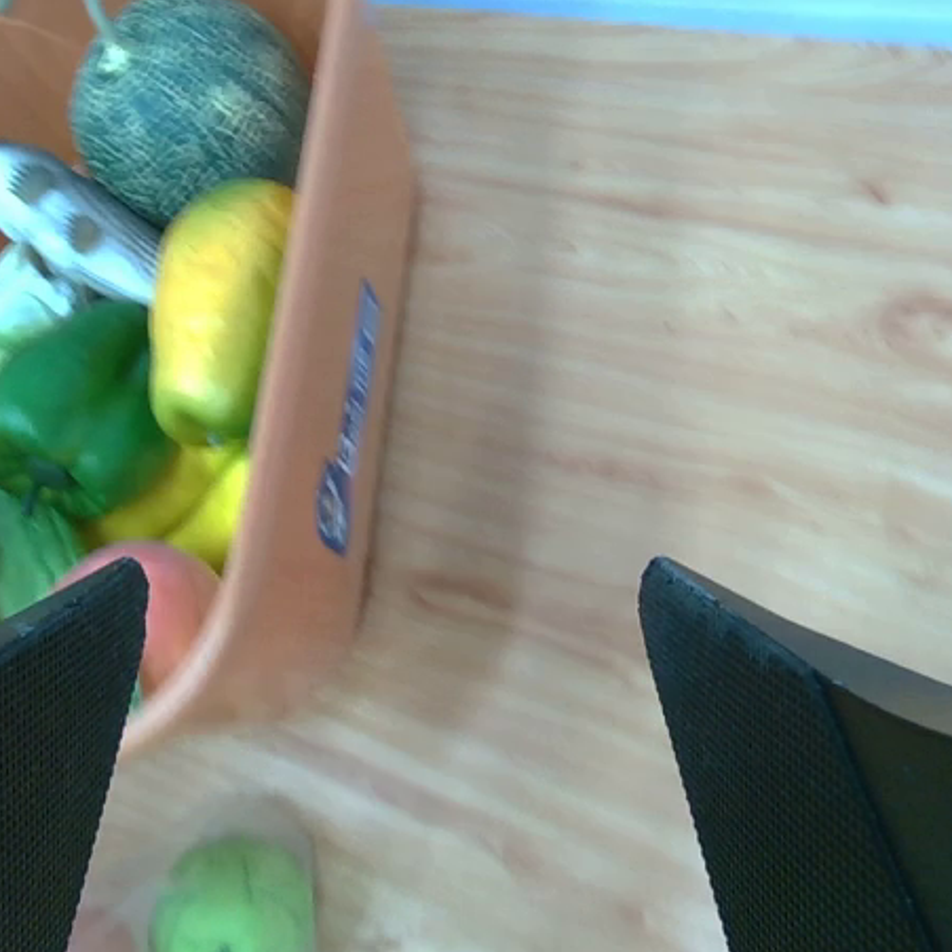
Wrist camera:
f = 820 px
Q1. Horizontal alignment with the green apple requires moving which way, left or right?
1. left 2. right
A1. 1

